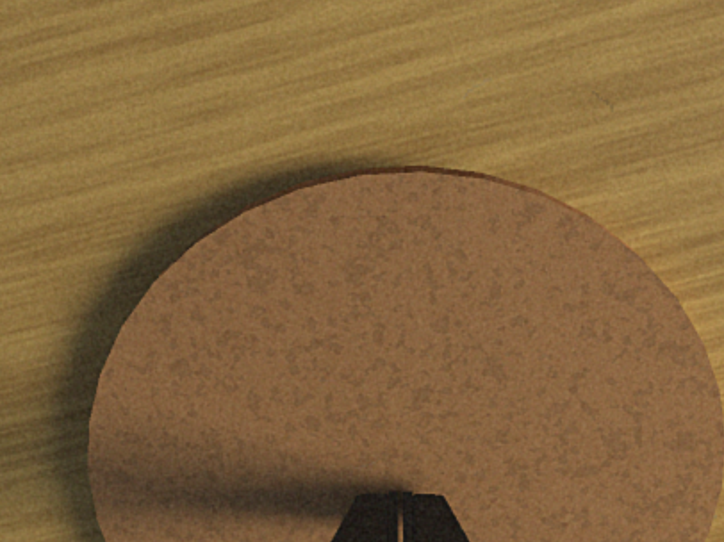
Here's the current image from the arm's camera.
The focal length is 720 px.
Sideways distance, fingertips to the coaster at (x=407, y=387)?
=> 0.1 cm to the right
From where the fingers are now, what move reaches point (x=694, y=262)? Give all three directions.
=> 4.6 cm to the right, 4.1 cm up, 0.6 cm forward
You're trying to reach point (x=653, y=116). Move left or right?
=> right
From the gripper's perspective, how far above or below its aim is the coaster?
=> 2.2 cm up
